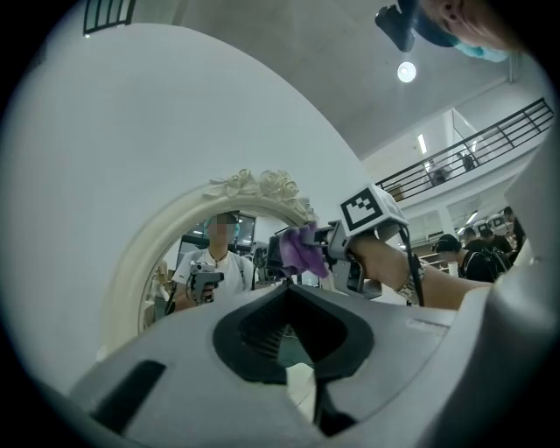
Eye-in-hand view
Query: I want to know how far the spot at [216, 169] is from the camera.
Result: 24.4 cm
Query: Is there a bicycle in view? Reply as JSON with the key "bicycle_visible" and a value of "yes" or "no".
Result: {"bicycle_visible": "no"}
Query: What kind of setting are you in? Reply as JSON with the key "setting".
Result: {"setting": "a large indoor space with white walls and an upper level with a railing"}
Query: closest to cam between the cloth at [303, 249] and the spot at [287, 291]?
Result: the spot at [287, 291]
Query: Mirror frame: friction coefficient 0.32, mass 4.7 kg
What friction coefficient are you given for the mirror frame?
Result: 0.32
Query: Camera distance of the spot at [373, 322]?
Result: 4.8 cm
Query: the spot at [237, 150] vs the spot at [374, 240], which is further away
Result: the spot at [237, 150]
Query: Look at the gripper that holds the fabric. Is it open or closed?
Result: Closed on the fabric
